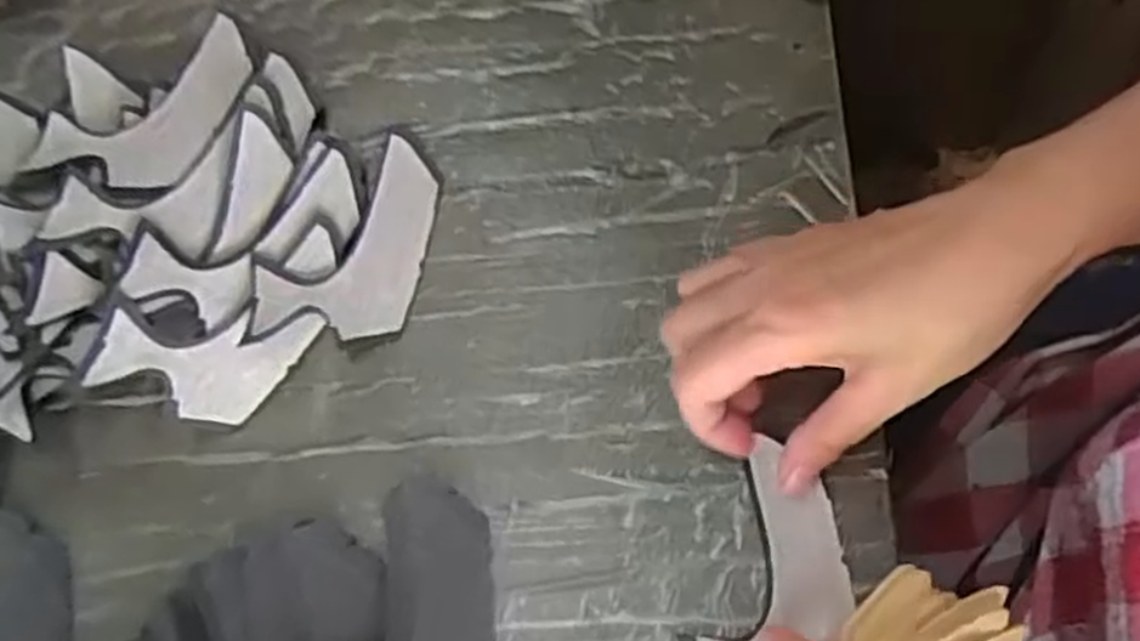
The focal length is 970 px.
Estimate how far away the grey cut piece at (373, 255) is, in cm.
40.4
